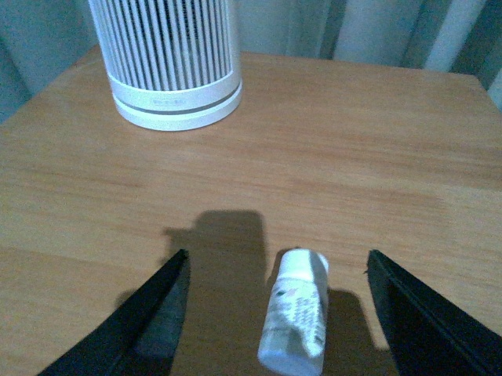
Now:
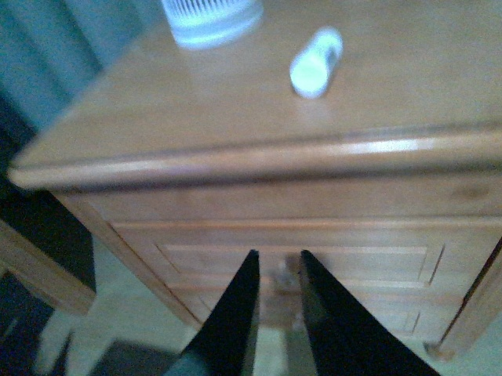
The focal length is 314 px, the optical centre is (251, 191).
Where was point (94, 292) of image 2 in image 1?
out of view
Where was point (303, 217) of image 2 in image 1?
out of view
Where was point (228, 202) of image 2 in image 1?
out of view
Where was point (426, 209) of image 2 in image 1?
out of view
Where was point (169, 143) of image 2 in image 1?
hidden
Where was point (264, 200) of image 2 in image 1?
out of view
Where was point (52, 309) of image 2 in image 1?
out of view
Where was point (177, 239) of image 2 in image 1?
out of view
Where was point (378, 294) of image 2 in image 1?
out of view
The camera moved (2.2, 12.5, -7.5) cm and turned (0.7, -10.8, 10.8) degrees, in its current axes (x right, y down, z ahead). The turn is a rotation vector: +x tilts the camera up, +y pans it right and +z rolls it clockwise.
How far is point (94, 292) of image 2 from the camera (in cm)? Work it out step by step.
Match in image 1: out of view, so can't triangulate
Depth: about 77.7 cm
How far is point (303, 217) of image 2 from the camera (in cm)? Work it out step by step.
Match in image 1: out of view, so can't triangulate
Depth: about 26.1 cm
